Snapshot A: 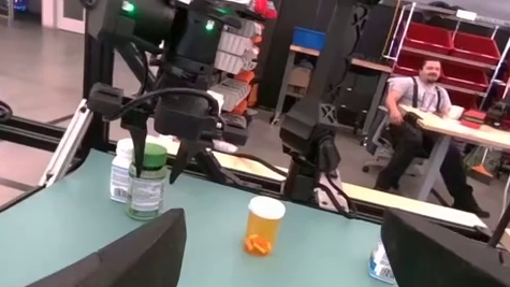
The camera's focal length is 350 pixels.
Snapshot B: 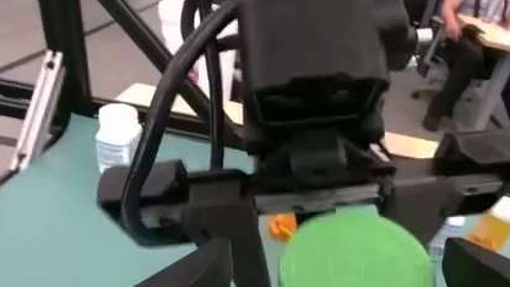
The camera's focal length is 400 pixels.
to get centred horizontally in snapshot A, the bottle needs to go right.
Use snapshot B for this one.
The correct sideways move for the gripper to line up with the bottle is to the left.
